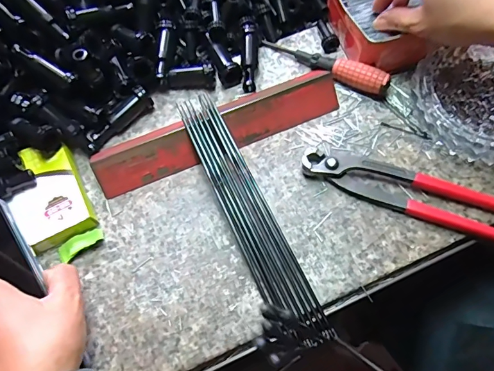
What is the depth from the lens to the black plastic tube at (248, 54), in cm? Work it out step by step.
Edges: (248, 16), (251, 93)
Real size across the line of sight ≈ 7.7 cm
Size in the image = √((251 − 248)² + (93 − 16)²) = 77 px
Focal length ≈ 410 px
Distance = focal length × real size / size in the image = 410 × 7.7 / 77 = 41.0 cm
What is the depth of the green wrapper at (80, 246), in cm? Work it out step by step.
Edges: (59, 258), (101, 229)
Real size across the line of sight ≈ 4.3 cm
Size in the image = √((101 − 59)² + (258 − 229)²) = 51 px
Distance = focal length × real size / size in the image = 410 × 4.3 / 51 = 34.6 cm
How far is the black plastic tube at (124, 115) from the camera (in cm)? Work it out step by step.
Edges: (87, 145), (151, 97)
Real size across the line of sight ≈ 7.5 cm
Size in the image = √((151 − 87)² + (145 − 97)²) = 80 px
Distance = focal length × real size / size in the image = 410 × 7.5 / 80 = 38.4 cm
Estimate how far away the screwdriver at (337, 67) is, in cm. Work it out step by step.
Edges: (261, 41), (388, 87)
Real size across the line of sight ≈ 13.1 cm
Size in the image = √((388 − 261)² + (87 − 41)²) = 135 px
Distance = focal length × real size / size in the image = 410 × 13.1 / 135 = 39.8 cm
